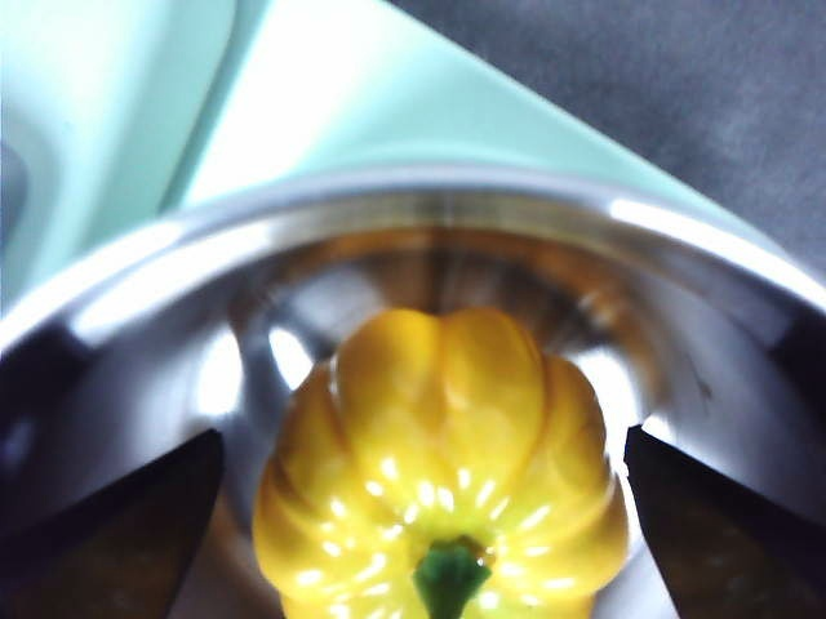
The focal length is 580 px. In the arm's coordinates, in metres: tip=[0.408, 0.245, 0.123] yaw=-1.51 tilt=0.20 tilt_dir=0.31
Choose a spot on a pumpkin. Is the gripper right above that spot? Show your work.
Pumpkin: pixel (445, 484)
Going straight down, the gripper lands at: (428, 447)
Gap right in the image ≈ 0.004 m
Gap up in the image ≈ 0.005 m, after correcting for the viewing angle (in raw pixels, the point is below the landing spot)
Image right, in the arm's axes = (cos(yaw), sin(yaw)) = (cos(-1.51), sin(-1.51)) = (0.061, -0.998)
Image up, in the arm's axes = (-sin(yaw), cos(yaw)) = (0.998, 0.061)
Move = gap right × image right + gap up × image up = 0.004 × (0.061, -0.998) + 0.005 × (0.998, 0.061) = (0.005, -0.004) m
Goal = tip + move = (0.408, 0.245) + (0.005, -0.004) = (0.413, 0.241) m
Length of the move = √(0.005² + (-0.004)²) = 0.006 m
Lined up (within 0.02 m)? 0.006 < 0.02, so yes
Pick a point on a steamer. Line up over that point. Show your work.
Steamer: pixel (426, 246)
Going straight down, the gripper lands at: (428, 447)
Gap right in the image ≈ -0.003 m
Gap up in the image ≈ 0.039 m
Image right, in the arm's axes = (cos(yaw), sin(yaw)) = (cos(-1.51), sin(-1.51)) = (0.061, -0.998)
Image up, in the arm's axes = (-sin(yaw), cos(yaw)) = (0.998, 0.061)
Move = gap right × image right + gap up × image up = -0.003 × (0.061, -0.998) + 0.039 × (0.998, 0.061) = (0.039, 0.005) m
Goal = tip + move = (0.408, 0.245) + (0.039, 0.005) = (0.447, 0.250) m
Length of the move = √(0.039² + 0.005²) = 0.039 m
Lined up before moving (within 0.02 m)? 0.039 ≥ 0.02, so no
